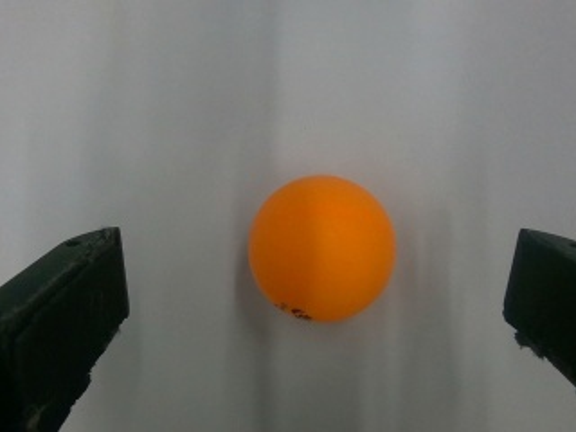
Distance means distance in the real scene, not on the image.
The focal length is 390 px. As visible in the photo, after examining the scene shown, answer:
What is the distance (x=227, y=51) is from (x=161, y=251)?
75 millimetres

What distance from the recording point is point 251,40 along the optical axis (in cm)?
13.8

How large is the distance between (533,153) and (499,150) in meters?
0.010

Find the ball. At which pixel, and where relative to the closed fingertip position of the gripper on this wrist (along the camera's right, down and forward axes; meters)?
[323, 249], offset (0.001, 0.000, -0.019)

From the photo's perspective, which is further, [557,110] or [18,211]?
[18,211]

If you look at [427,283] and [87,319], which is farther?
[427,283]

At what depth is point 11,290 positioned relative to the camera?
60 mm

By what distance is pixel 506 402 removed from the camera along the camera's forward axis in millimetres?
122

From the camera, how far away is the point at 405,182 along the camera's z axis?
0.128 m

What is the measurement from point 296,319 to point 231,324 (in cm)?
2.3

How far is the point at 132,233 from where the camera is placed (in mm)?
141

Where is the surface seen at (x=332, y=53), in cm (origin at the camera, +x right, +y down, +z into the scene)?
(1.5, -5.6, 13.4)

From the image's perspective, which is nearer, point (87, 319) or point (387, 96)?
point (87, 319)

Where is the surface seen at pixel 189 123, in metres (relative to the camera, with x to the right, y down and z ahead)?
(-0.035, -0.033, 0.139)

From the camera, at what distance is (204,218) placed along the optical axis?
0.137 metres

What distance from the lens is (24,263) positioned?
14.6 cm

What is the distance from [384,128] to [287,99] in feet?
0.113

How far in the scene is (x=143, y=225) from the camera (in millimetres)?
140
